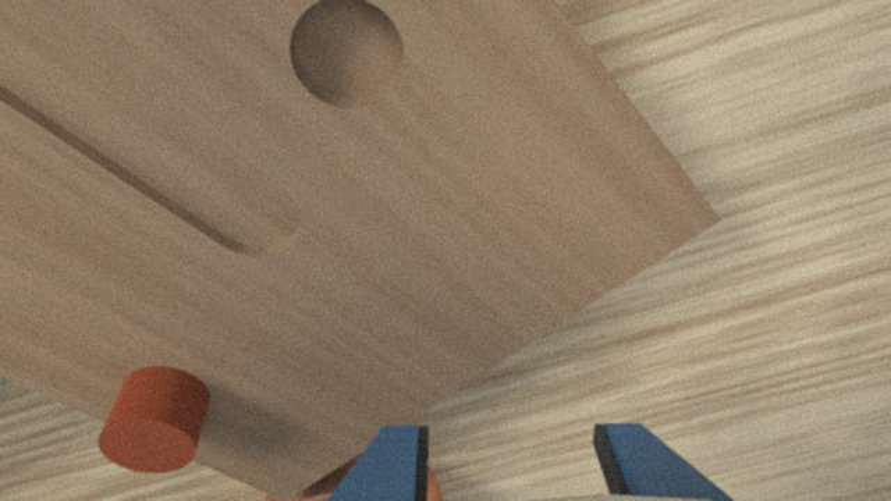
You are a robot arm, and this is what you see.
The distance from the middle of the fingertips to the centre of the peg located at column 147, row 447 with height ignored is 8 cm.
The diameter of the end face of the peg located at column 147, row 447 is 2 cm.
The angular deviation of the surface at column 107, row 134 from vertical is 90°.
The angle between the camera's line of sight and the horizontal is 52°.
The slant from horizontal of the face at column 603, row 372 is 0°.
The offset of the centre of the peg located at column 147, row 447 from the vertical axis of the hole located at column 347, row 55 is 10 cm.
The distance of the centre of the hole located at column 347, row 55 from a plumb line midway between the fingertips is 6 cm.
